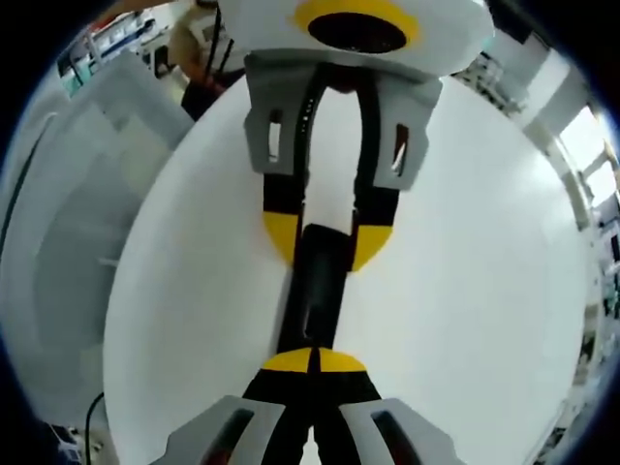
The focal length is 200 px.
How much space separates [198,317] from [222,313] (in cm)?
2.3

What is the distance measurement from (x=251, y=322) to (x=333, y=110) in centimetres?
24.4

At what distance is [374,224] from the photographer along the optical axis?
11.1 cm

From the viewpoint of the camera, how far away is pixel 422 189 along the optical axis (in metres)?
0.183

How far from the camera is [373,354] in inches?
5.50

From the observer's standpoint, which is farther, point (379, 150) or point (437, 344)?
point (437, 344)

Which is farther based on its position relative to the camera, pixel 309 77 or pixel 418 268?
pixel 418 268

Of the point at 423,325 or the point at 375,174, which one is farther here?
the point at 423,325

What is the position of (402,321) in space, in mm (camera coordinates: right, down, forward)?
(74, 59, 148)

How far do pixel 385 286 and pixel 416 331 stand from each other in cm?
5.0

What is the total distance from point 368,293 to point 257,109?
14.3 cm

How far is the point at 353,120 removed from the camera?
0.205 metres

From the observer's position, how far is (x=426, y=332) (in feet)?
0.477

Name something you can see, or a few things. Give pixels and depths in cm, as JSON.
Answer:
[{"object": "counter", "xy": [465, 291], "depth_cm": 15.7}, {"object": "remote", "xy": [315, 291], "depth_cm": 13.5}]

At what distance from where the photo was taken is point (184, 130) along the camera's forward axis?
7.87 inches

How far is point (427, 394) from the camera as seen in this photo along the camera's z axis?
129 millimetres

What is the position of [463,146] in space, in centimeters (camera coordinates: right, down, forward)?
(22.7, -15.3, 21.5)

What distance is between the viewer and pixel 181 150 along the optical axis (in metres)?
0.183
